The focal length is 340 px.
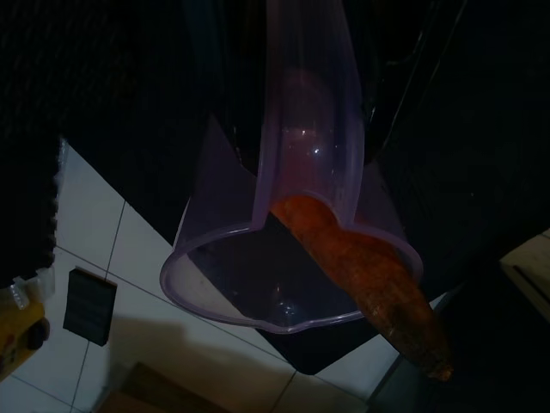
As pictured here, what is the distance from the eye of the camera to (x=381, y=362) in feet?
2.959

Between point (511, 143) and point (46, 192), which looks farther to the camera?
point (46, 192)

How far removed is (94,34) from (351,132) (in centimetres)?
74.8

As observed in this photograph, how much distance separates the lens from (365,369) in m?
0.918

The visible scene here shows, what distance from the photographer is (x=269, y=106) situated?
73 millimetres

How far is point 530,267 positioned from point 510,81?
390mm

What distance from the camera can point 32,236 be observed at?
906mm

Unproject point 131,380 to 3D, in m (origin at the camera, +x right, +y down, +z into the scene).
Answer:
(-0.432, 0.510, 1.024)

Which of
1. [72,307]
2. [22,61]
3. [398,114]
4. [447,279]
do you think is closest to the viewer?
[398,114]

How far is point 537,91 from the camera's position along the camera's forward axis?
24.74 inches

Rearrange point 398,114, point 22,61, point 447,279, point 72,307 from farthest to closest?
point 72,307 > point 447,279 > point 22,61 > point 398,114

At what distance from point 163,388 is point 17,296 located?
50.2 cm

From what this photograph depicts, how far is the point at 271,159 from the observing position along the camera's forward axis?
7.5 centimetres

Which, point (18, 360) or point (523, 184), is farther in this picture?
point (18, 360)

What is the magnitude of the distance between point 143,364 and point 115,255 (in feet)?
1.239

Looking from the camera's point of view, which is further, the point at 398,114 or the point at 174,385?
the point at 174,385

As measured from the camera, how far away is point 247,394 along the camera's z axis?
3.375ft

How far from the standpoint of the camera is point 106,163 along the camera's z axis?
0.869m

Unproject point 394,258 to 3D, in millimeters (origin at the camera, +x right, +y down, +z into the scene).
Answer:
(46, 18, 131)

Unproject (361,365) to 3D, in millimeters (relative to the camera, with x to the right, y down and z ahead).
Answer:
(233, 413, 915)

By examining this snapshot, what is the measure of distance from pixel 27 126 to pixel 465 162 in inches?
34.15

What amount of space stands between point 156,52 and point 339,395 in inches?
39.33

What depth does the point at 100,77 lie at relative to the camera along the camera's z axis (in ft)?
2.300
